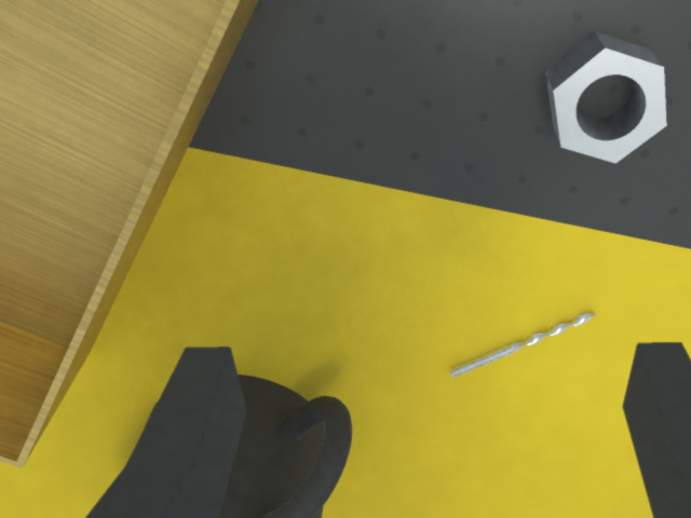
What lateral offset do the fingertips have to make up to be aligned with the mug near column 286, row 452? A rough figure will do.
left: 6 centimeters
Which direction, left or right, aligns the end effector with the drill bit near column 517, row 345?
right
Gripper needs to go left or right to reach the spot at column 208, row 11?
left
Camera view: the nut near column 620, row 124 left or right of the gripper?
right
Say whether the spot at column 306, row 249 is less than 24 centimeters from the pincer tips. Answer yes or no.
yes
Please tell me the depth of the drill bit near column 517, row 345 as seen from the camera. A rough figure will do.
28 centimeters
